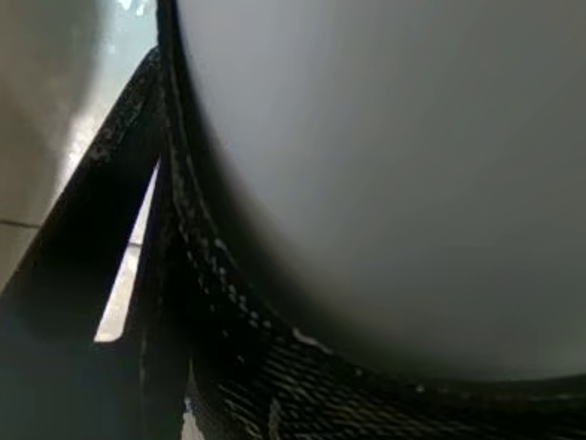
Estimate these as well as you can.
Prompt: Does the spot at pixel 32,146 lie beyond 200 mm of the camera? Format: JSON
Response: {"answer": true}

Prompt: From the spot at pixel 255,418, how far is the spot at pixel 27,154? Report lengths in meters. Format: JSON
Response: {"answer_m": 0.50}

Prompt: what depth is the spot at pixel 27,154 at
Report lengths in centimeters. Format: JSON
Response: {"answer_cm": 56}

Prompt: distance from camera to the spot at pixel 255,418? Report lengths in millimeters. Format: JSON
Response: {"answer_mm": 93}

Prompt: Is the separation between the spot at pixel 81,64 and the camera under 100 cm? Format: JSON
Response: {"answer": true}

